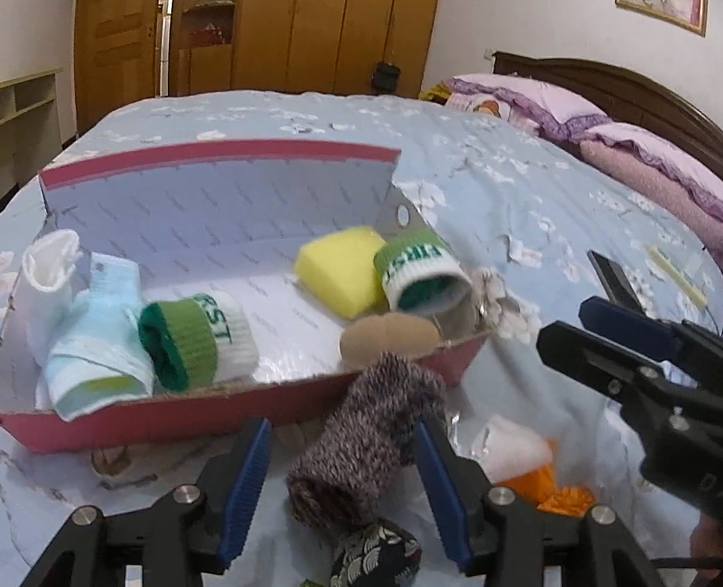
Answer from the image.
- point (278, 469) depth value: 157mm
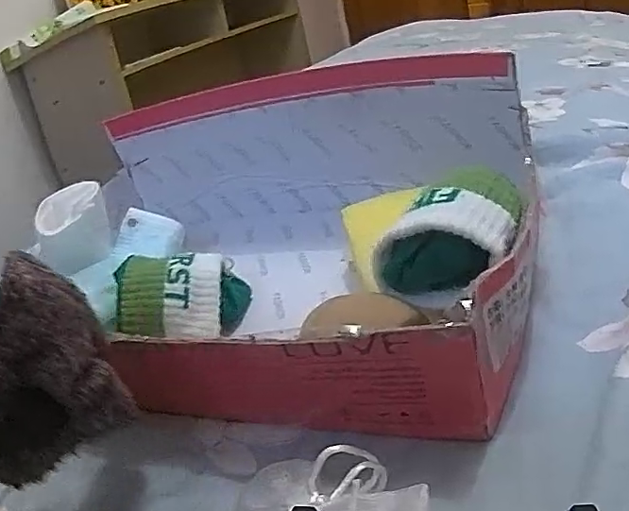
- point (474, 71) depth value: 269mm
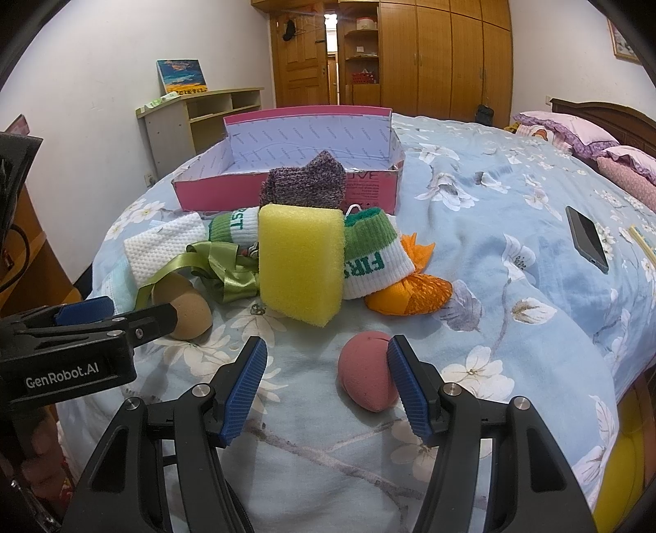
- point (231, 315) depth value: 174mm
